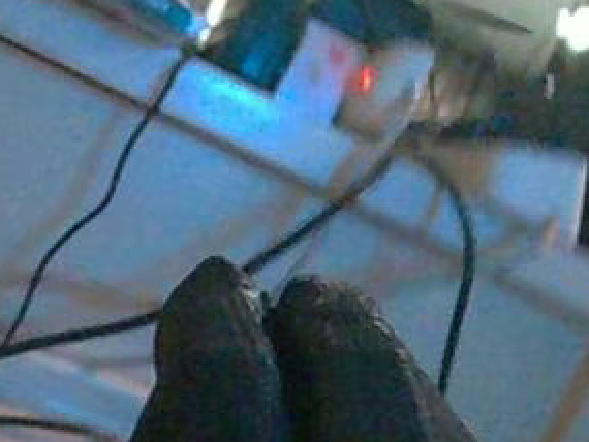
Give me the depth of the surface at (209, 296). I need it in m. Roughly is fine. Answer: 0.08
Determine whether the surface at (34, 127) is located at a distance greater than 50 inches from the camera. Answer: No
